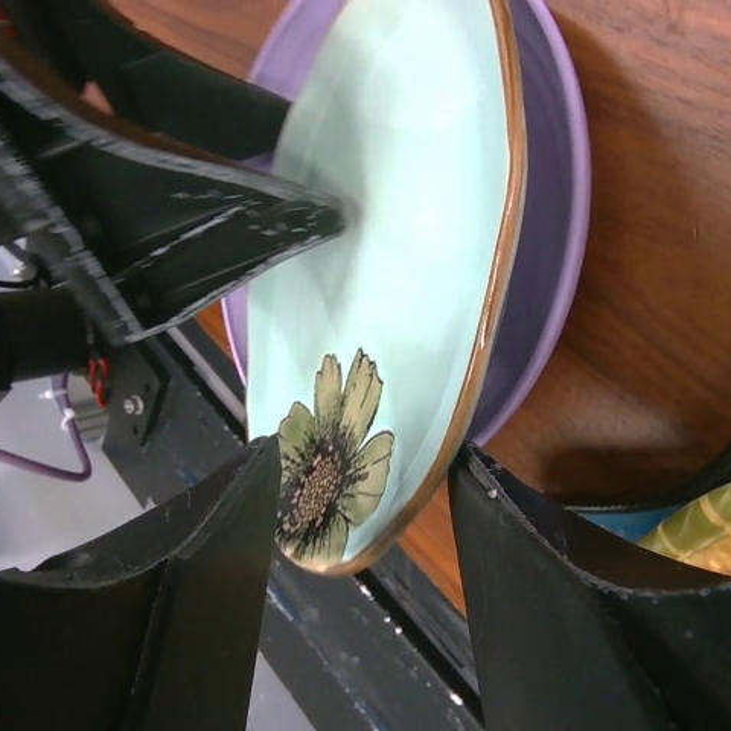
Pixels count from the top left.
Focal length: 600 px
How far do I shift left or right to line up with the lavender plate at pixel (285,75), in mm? left 33
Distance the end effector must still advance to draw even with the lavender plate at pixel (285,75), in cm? 17.5
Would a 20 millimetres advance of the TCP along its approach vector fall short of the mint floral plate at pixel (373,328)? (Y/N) Y.
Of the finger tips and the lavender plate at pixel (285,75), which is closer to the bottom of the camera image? The finger tips.
